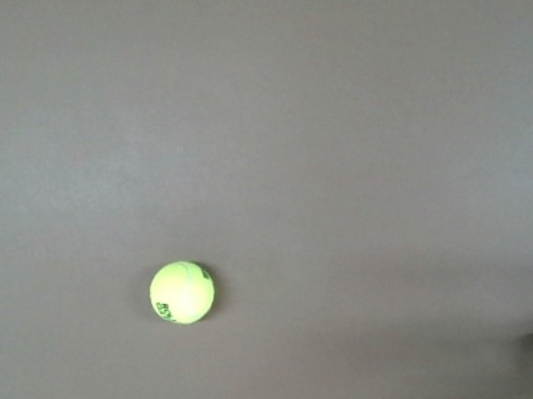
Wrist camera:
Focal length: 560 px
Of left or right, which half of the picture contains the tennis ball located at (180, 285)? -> left
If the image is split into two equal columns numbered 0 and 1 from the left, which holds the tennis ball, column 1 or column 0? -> column 0
